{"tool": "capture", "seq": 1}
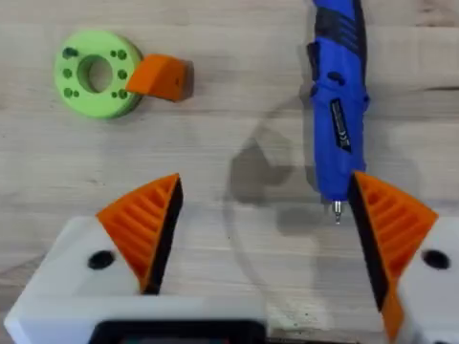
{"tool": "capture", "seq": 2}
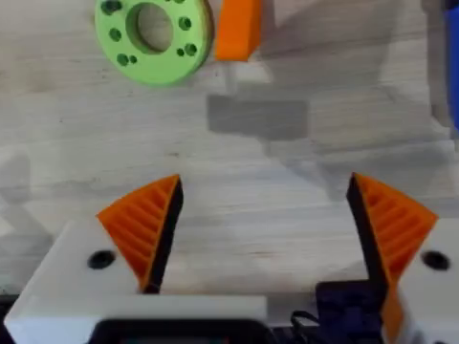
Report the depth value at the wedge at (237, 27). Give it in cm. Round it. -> 21
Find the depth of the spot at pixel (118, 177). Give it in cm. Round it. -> 37
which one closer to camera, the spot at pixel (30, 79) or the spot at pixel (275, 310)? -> spot at pixel (30, 79)
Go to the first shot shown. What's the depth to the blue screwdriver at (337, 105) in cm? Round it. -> 30
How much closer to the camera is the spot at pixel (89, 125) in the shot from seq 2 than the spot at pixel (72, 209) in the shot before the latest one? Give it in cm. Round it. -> 7
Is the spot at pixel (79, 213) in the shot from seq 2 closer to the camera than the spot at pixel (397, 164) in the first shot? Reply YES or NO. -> NO
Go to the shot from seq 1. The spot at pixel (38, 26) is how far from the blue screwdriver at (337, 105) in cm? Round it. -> 32
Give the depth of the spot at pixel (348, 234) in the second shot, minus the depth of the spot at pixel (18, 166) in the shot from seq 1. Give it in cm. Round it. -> -6
